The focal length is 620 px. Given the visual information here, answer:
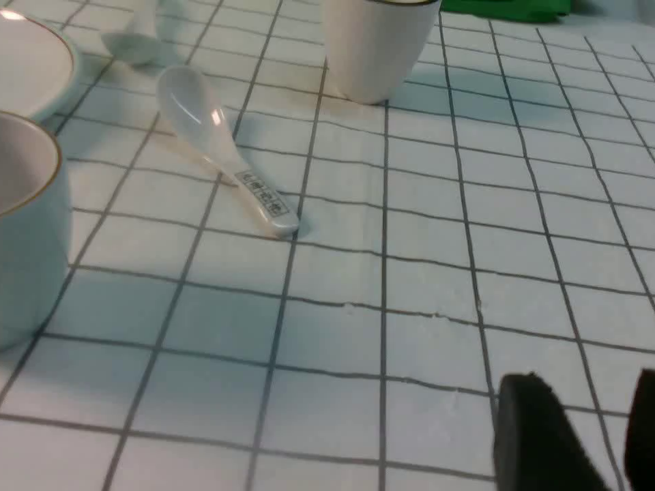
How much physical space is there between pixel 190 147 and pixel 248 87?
9.4cm

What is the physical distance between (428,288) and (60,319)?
16.8cm

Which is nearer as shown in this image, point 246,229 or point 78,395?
point 78,395

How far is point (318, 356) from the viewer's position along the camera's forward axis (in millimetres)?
269

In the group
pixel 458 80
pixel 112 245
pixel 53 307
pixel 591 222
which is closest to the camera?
pixel 53 307

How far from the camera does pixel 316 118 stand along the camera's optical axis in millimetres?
419

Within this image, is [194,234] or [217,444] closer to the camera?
[217,444]

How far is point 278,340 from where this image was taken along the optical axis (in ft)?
0.90

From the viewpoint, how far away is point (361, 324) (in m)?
0.28

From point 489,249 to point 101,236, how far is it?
20.1 centimetres

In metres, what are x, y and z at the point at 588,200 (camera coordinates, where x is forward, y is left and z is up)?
(0.385, -0.165, 0.029)

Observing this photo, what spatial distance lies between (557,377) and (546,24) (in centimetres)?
44.9

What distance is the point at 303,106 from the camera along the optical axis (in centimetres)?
42.8

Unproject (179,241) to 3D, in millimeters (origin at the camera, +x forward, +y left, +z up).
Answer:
(314, 73, 2)

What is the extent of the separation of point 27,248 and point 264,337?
101 mm

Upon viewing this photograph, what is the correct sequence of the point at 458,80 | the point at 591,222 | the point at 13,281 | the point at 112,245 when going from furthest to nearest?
the point at 458,80
the point at 591,222
the point at 112,245
the point at 13,281

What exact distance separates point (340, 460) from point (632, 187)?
0.29 meters

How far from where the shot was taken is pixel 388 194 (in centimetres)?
36.5

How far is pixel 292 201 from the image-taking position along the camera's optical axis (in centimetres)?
34.8

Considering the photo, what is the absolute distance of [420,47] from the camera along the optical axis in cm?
41.2

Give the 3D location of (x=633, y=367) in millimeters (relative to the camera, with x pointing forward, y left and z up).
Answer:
(284, -144, -57)

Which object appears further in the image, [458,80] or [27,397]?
[458,80]

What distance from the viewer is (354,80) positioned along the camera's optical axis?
425 mm
